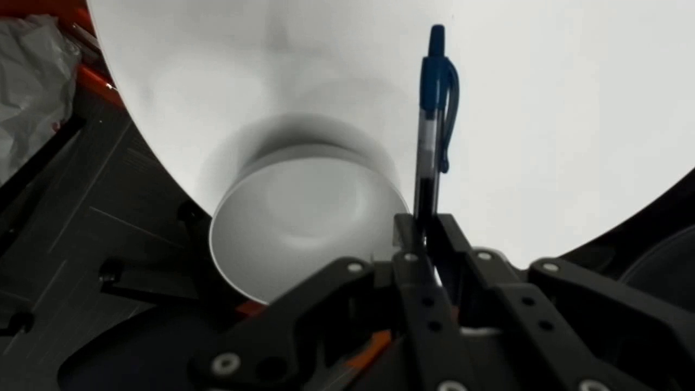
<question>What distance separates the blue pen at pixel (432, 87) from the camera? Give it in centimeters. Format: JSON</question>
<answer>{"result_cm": 15.2}</answer>
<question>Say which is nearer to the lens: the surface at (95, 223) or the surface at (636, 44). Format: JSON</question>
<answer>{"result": "surface at (636, 44)"}</answer>
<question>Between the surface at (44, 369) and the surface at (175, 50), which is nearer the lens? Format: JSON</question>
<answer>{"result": "surface at (175, 50)"}</answer>
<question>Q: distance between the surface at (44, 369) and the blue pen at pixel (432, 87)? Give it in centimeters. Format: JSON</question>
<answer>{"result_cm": 204.6}</answer>
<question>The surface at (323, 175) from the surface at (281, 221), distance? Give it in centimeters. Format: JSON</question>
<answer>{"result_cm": 6.7}</answer>
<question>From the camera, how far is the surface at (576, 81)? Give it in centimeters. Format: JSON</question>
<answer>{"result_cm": 36.3}</answer>
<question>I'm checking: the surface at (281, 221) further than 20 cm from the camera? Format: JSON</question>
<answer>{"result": true}</answer>
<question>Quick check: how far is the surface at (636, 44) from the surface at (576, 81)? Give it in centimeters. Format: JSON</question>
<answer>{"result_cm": 5.5}</answer>
